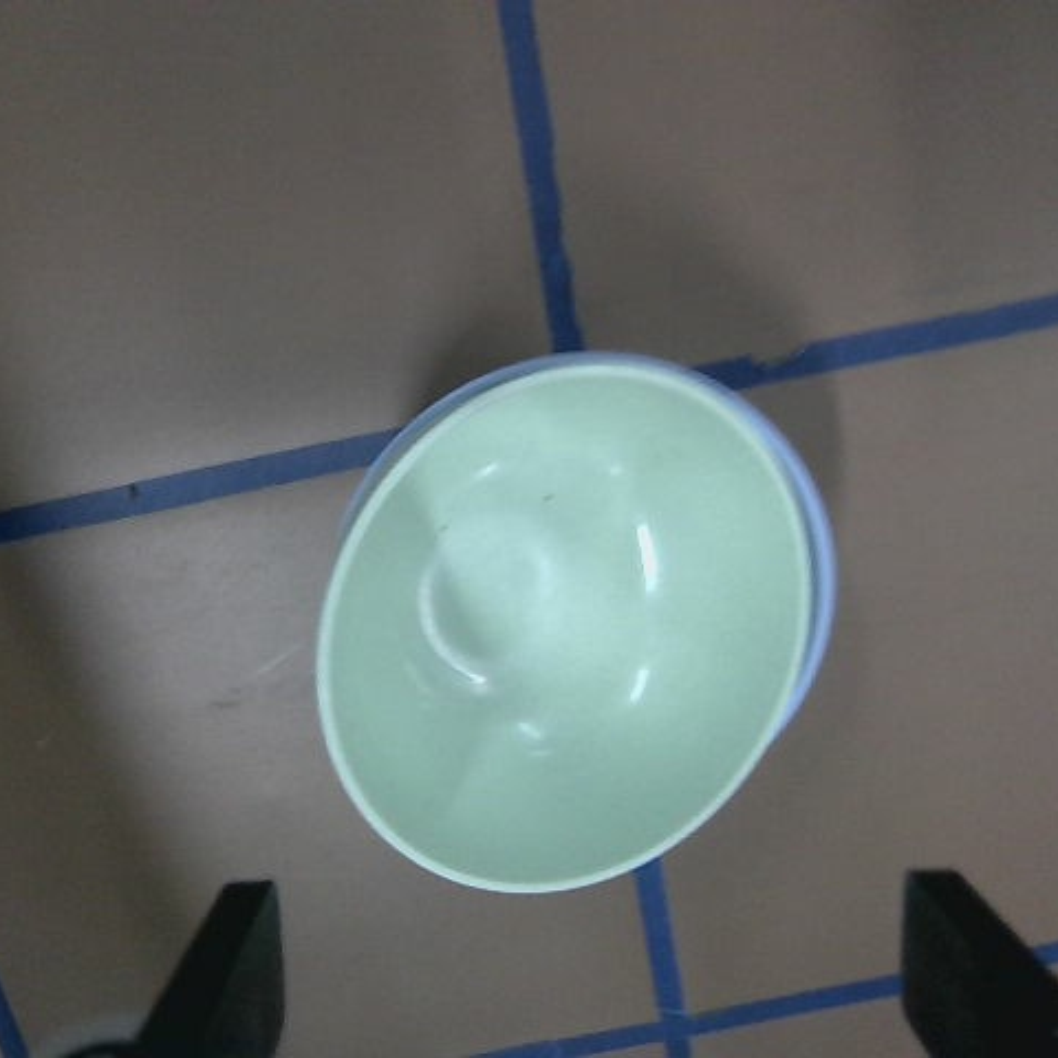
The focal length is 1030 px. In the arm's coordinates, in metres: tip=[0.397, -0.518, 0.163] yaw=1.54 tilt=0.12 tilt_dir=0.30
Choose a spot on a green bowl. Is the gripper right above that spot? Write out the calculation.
Green bowl: at (571, 638)
Going straight down, the gripper lands at: (527, 603)
Error right in the picture ≈ 0.013 m
Error up in the picture ≈ -0.013 m
Picture right, in the arm's axes = (cos(yaw), sin(yaw)) = (cos(1.54), sin(1.54)) = (0.031, 1.000)
Picture up, in the arm's axes = (-sin(yaw), cos(yaw)) = (-1.000, 0.031)
Move = error right * picture right + error up * picture up = 0.013 * (0.031, 1.000) + (-0.013) * (-1.000, 0.031) = (0.013, 0.013) m
Goal = tip + move = (0.397, -0.518) + (0.013, 0.013) = (0.410, -0.505) m
Distance to move = sqrt(0.013^2 + 0.013^2) = 0.018 m
Lined up (within 0.02 m)? 0.018 < 0.02, so yes
